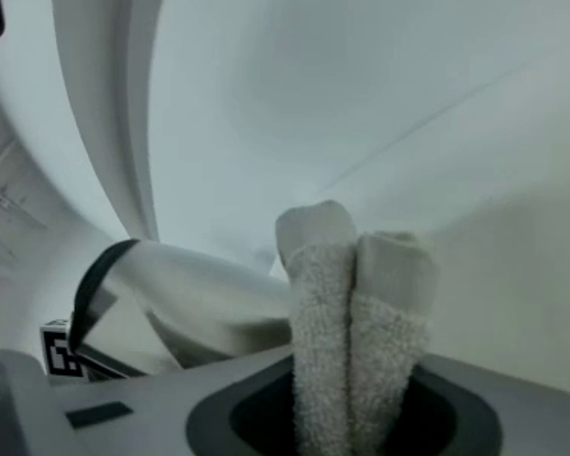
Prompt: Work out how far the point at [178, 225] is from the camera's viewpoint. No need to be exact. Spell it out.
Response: One hundred forty-eight centimetres

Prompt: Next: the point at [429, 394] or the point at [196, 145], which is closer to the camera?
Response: The point at [429, 394]

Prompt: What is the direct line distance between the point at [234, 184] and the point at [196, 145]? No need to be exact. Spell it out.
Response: Seventeen centimetres

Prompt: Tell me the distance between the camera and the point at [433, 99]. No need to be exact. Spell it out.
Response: Twenty-eight centimetres

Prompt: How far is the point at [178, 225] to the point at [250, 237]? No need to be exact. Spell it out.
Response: Sixty-four centimetres

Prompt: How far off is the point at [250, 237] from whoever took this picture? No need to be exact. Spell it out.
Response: One hundred twelve centimetres

